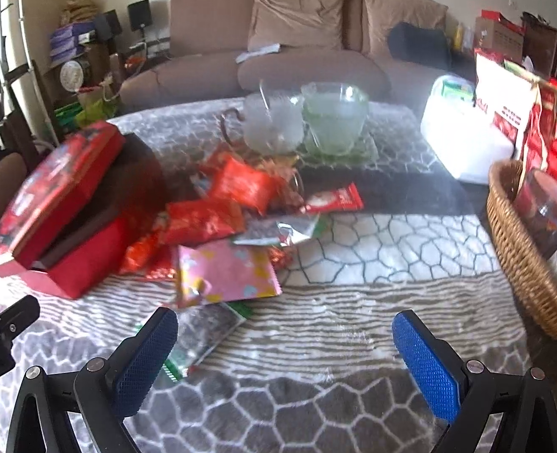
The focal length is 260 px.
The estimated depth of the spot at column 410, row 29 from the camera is 1010 millimeters.
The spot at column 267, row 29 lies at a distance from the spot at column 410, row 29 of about 804 millimeters.
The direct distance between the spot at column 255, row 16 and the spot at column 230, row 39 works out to 209 millimeters.
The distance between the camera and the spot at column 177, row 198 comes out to 334 millimeters.
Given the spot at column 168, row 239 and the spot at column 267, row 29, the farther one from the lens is the spot at column 267, row 29.
